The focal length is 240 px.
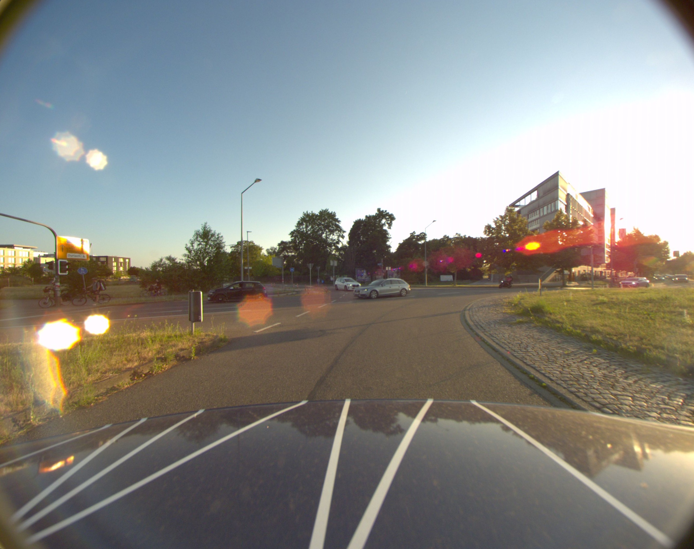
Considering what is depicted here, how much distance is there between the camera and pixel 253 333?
24.8 ft

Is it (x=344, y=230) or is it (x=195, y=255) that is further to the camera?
(x=344, y=230)

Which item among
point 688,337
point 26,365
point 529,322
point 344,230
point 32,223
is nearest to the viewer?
point 26,365

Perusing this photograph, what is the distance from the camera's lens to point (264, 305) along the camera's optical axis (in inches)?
606

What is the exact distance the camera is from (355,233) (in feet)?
176

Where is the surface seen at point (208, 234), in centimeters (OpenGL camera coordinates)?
(-1577, 484, -2756)

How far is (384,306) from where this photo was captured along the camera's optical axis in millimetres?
13320

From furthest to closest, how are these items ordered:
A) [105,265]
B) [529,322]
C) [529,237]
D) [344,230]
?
1. [344,230]
2. [529,237]
3. [105,265]
4. [529,322]

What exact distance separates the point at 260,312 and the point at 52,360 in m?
7.55

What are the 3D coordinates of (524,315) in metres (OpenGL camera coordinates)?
(6.22, -1.34, -8.63)

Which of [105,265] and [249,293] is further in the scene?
[105,265]

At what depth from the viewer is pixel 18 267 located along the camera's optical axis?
72.9m

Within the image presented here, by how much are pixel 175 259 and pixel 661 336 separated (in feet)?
107

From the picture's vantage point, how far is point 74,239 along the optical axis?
55.4 feet

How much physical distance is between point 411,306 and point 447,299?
15.6 ft

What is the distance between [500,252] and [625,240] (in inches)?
1520

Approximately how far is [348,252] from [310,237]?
67.7ft

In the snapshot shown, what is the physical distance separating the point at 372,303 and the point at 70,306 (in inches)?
833

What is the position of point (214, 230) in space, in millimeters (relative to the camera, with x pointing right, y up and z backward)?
(-15305, 5282, -27931)

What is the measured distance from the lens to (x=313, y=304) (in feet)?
50.8

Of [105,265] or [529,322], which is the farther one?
[105,265]

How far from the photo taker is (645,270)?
5331 cm

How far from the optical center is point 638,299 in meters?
11.1
